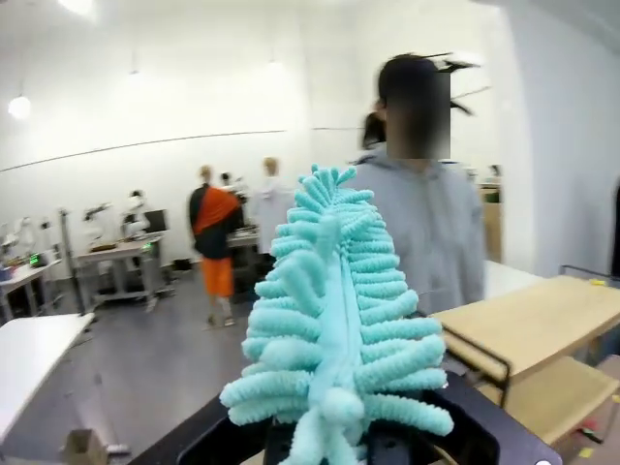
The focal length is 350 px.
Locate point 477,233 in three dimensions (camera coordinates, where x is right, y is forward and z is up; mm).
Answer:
(441, 864, 11)

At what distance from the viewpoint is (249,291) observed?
4356 millimetres

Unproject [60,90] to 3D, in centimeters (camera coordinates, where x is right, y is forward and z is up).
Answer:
(-433.1, 456.5, 254.8)

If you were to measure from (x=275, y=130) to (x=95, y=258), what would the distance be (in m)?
3.584

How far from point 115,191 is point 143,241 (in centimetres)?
172.3

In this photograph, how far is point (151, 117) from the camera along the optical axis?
5.156 metres

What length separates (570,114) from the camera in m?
1.775

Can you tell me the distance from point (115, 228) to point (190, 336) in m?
2.834

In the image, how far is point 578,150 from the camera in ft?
6.012

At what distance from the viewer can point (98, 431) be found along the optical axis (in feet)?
5.678

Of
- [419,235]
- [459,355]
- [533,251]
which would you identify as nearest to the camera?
[459,355]

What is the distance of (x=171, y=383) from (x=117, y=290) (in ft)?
7.821

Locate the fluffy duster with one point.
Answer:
(334, 320)

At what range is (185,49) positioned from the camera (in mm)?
5081

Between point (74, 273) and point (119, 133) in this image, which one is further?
point (119, 133)

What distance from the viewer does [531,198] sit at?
1.753m

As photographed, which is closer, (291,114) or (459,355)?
(459,355)

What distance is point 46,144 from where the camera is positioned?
467.3cm

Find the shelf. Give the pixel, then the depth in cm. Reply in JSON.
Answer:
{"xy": [533, 339], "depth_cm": 37.1}
